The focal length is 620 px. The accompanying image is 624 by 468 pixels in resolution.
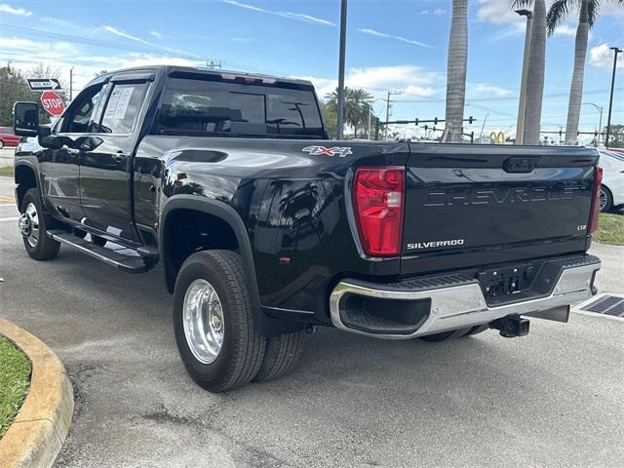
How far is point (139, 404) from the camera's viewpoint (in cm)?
361

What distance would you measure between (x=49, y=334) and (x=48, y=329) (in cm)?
15

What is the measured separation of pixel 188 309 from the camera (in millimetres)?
4008

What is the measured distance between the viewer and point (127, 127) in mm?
5016

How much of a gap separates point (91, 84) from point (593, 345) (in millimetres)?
5031

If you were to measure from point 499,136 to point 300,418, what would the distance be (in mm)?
16598

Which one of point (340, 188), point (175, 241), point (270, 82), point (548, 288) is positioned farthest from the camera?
point (270, 82)

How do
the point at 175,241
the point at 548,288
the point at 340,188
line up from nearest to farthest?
the point at 340,188
the point at 548,288
the point at 175,241

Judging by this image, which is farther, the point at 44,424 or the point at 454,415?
the point at 454,415

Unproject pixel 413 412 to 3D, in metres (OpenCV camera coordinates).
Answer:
(0.60, 1.05, 3.65)

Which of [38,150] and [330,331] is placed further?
[38,150]

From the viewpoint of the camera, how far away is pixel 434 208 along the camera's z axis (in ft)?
10.2

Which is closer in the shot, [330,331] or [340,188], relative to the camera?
[340,188]

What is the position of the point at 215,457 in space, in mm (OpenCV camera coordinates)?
(-476, 1109, 3074)

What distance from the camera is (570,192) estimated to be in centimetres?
381

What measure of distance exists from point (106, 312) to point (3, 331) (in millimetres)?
1169

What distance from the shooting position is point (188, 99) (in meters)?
5.01

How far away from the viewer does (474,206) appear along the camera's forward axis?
327 centimetres

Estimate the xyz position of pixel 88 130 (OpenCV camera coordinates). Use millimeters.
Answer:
(-2073, -962, 5746)

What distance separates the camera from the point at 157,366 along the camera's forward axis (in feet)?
13.8

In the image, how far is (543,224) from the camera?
12.1 feet

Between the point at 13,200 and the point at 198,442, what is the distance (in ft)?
37.1

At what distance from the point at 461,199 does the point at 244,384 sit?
5.55ft
